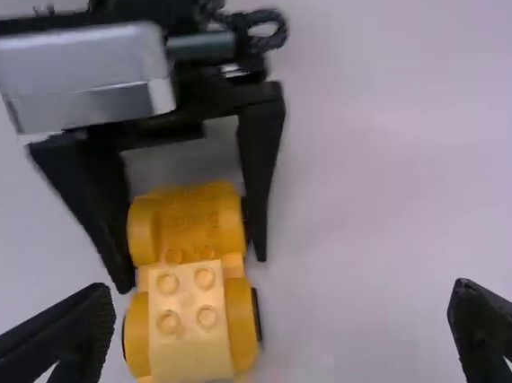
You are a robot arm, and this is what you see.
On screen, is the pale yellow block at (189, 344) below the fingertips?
yes
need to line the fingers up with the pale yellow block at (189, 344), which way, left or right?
left
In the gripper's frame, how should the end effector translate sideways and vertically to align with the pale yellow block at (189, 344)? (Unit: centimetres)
left by 3.6 centimetres / down by 5.1 centimetres
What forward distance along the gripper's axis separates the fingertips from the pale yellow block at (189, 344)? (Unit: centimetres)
around 2.6 centimetres
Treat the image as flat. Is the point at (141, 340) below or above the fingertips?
below
